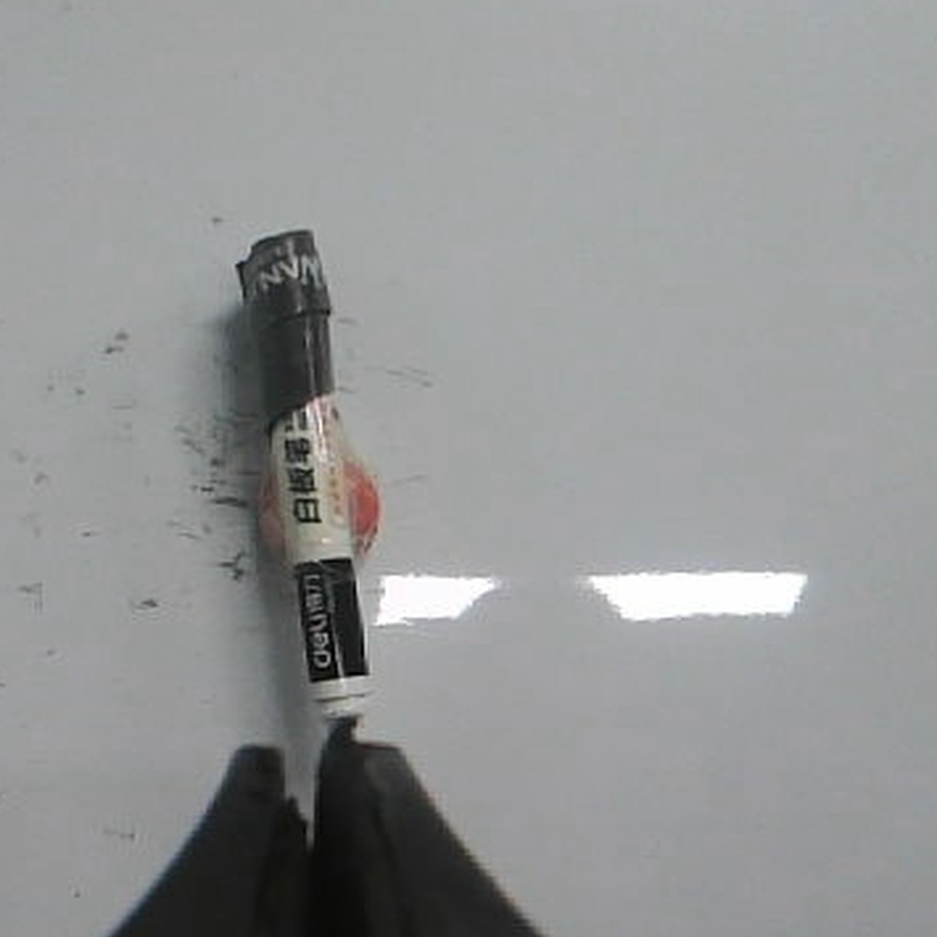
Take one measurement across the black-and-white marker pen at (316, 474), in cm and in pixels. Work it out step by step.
Physical size ≈ 2.0 cm
Edge pixels: (272, 482), (352, 469)
Size in the image = sqrt((352 - 272)^2 + (482 - 469)^2) = 81 px
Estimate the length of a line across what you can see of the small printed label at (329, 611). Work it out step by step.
Physical size ≈ 2.8 cm
Edge pixels: (322, 560), (339, 677)
Size in the image = sqrt((339 - 322)^2 + (677 - 560)^2) = 118 px
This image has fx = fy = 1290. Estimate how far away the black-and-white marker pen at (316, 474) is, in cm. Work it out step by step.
Distance from the camera = focal length * physical size / size in the image = 1290 * 2.0 / 81 = 31.9 cm
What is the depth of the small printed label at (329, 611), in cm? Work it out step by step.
Distance from the camera = focal length * physical size / size in the image = 1290 * 2.8 / 118 = 30.6 cm
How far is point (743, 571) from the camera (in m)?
0.330
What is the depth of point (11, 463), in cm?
33.0
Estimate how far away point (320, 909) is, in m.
0.113
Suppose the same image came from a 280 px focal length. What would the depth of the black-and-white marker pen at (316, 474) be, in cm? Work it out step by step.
Distance from the camera = focal length * physical size / size in the image = 280 * 2.0 / 81 = 6.9 cm
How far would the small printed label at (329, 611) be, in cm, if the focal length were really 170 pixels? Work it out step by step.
Distance from the camera = focal length * physical size / size in the image = 170 * 2.8 / 118 = 4.0 cm
